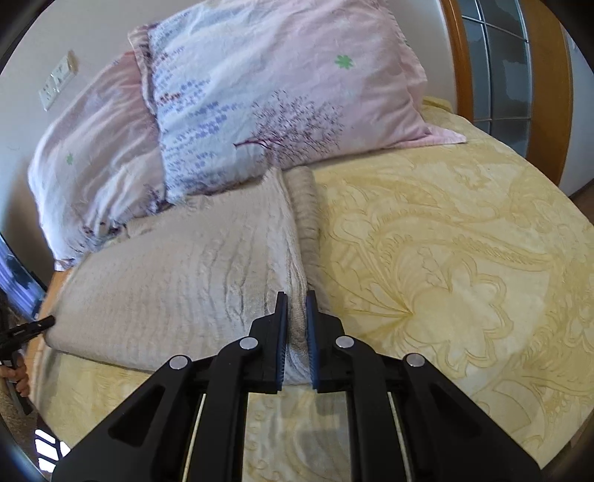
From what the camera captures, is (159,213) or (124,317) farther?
(159,213)

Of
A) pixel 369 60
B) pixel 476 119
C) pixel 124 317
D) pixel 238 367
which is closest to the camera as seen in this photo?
pixel 238 367

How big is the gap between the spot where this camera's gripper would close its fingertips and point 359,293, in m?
0.050

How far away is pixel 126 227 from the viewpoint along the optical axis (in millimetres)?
345

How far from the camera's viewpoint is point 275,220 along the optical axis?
0.662ft

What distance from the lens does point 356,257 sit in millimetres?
178

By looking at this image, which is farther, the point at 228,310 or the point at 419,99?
the point at 419,99

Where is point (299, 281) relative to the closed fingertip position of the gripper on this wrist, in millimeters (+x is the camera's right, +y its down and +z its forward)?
(1, -12, 11)

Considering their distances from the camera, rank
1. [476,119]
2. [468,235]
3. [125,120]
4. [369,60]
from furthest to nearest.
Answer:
[476,119] → [125,120] → [369,60] → [468,235]

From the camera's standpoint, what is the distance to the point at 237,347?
0.077m

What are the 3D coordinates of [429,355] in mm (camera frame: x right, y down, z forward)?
(78, 68, 107)

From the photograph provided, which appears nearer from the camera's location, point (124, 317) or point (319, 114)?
point (124, 317)

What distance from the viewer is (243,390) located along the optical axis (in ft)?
0.200

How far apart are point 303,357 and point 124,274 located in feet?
0.843

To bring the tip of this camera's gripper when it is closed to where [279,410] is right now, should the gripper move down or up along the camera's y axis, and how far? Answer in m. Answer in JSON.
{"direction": "down", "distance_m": 0.066}

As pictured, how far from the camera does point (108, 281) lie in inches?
9.07

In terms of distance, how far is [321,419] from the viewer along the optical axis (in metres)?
0.101

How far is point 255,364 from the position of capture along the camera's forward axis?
0.239 feet

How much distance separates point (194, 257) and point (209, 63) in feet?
0.883

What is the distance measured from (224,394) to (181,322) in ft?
0.441

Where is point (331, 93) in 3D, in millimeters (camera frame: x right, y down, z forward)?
(42, -177, 233)

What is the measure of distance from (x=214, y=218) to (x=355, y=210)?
160mm

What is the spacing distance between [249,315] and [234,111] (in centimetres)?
24.4

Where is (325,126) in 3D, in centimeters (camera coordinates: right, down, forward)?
(3.4, -14.0, 25.4)

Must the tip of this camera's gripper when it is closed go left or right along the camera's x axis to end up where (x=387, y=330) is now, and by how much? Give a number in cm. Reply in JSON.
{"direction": "right", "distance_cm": 5.5}

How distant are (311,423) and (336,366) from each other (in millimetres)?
68

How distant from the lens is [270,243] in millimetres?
182
